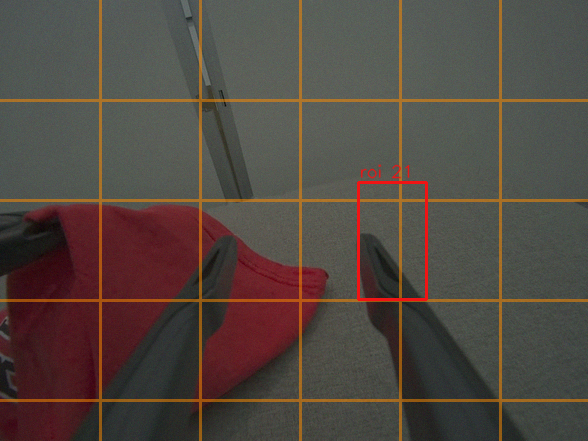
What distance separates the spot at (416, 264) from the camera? 0.276 m
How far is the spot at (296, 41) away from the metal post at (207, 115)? 0.243 m
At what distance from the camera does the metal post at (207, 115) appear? 0.668 m
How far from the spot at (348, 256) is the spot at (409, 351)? 0.232 m
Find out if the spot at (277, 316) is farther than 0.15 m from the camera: Yes
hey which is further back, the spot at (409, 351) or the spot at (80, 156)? The spot at (80, 156)
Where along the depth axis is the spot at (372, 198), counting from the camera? 0.400 m
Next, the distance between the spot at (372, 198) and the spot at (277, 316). 0.236 m
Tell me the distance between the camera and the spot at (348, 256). 0.299 m
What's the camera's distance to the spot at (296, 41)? 0.612 m
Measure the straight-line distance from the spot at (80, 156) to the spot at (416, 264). 0.749 m
